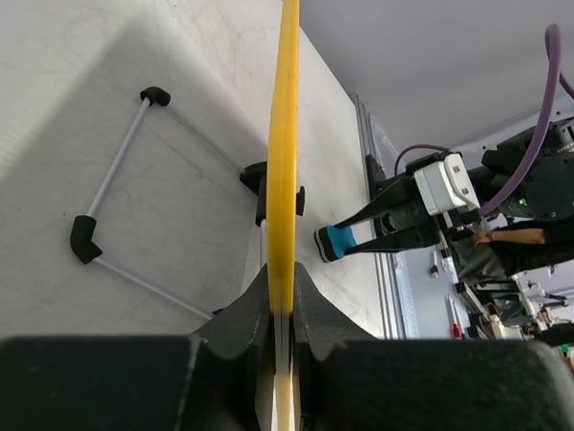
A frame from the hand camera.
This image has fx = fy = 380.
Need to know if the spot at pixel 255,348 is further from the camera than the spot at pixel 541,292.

Nope.

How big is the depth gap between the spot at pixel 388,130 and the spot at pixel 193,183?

Roughly 65.4 centimeters.

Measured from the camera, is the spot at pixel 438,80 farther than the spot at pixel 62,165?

Yep.

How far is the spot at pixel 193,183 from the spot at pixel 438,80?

Roughly 73.7 centimeters.

